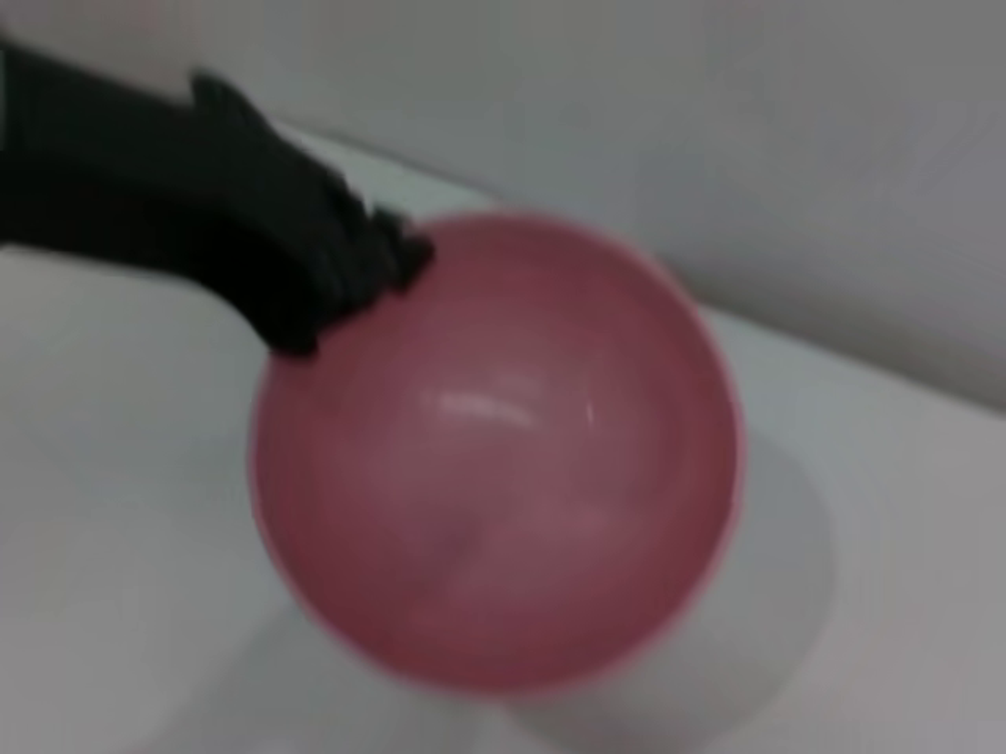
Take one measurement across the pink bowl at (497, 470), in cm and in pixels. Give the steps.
True size ≈ 14.4 cm
Opposite edges: (321, 621), (689, 303)
Size in pixels = √((689 − 321)² + (621 − 303)²) = 486 px
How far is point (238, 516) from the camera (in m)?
0.408
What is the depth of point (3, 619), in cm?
39.2
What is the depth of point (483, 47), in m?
0.486
